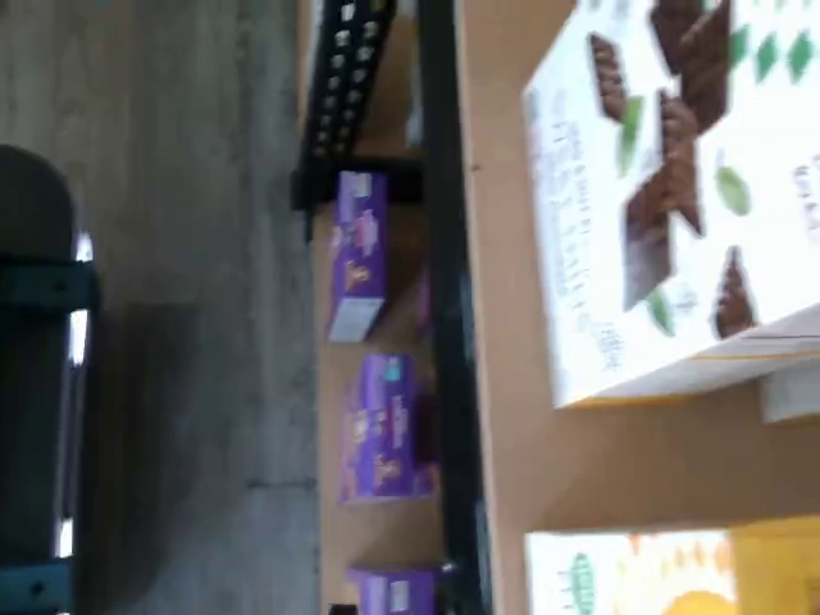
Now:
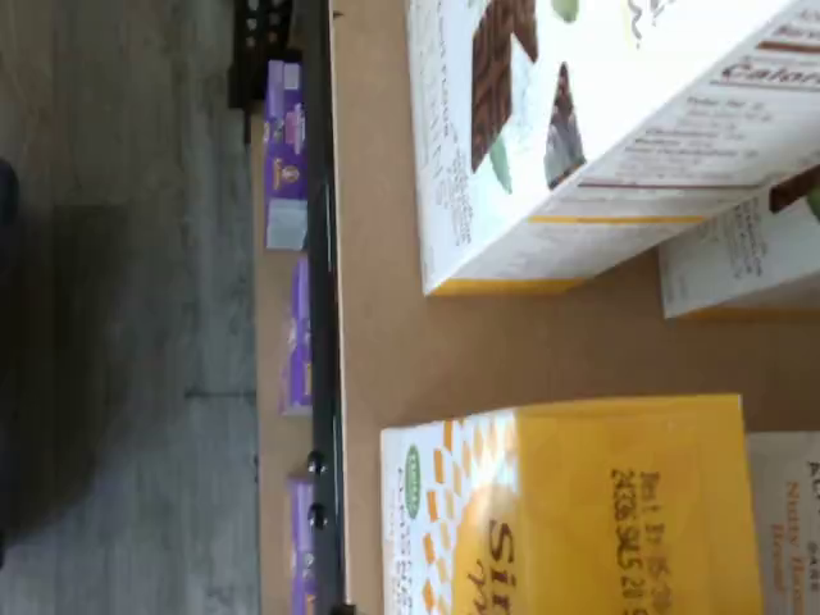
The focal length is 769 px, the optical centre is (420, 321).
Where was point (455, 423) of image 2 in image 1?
[645, 536]
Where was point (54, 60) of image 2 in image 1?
[131, 170]
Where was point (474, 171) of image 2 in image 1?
[626, 311]
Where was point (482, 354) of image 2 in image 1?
[610, 462]
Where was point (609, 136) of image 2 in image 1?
[782, 307]
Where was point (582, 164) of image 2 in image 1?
[755, 325]
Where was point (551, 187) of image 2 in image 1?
[721, 338]
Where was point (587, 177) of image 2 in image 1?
[755, 333]
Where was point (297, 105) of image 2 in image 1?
[367, 211]
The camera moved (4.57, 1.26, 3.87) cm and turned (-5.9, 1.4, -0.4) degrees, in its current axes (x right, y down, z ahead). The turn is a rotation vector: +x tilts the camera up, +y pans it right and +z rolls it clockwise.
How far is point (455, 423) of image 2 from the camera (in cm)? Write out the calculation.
In image 1: (645, 536)
Lens distortion: small
With the camera's turn undone = (645, 536) rotated by (5.9, -1.4, 0.4) degrees = (619, 453)
Parallax in x = 619 - 455 = 164 px
Pixels from centre = 619 - 420 = 199 px
Depth = (focal length * move right - pixels from centre * move ahead) / parallax = (769 * 4.57 - 199 * 3.87) / 164 = (3514.33 - 770.13) / 164 = 2744.2 / 164 = 16.7 cm
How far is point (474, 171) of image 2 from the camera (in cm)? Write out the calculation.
In image 1: (626, 311)
Lens distortion: small
With the camera's turn undone = (626, 311) rotated by (5.9, -1.4, 0.4) degrees = (608, 233)
Parallax in x = 608 - 474 = 134 px
Pixels from centre = 608 - 420 = 188 px
Depth = (focal length * move right - pixels from centre * move ahead) / parallax = (769 * 4.57 - 188 * 3.87) / 134 = (3514.33 - 727.56) / 134 = 2786.77 / 134 = 20.8 cm
